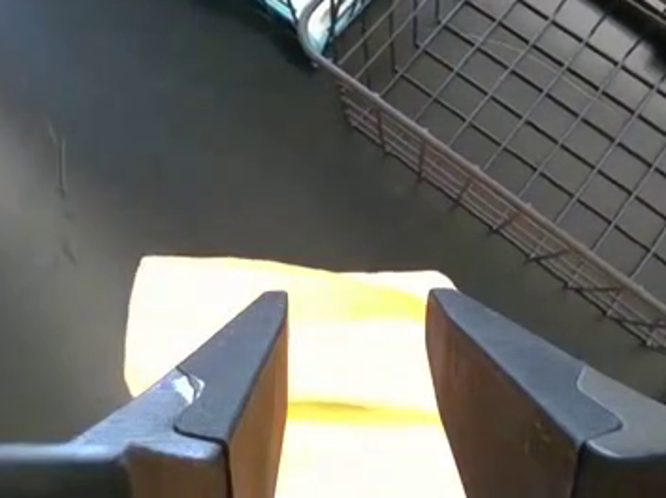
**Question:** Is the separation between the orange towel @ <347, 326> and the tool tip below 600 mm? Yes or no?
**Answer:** Yes.

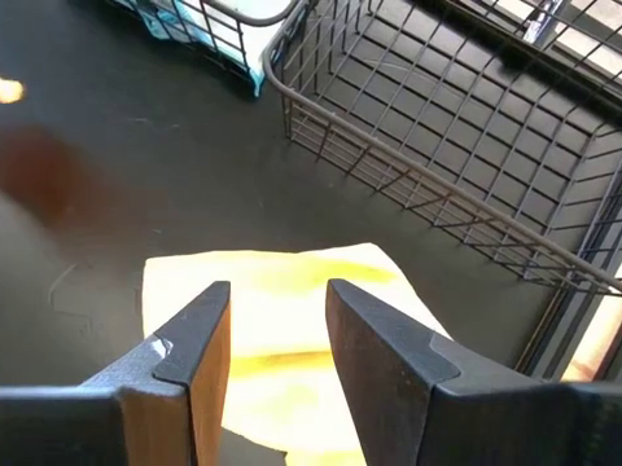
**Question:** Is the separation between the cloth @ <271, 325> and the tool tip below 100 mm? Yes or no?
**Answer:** No.

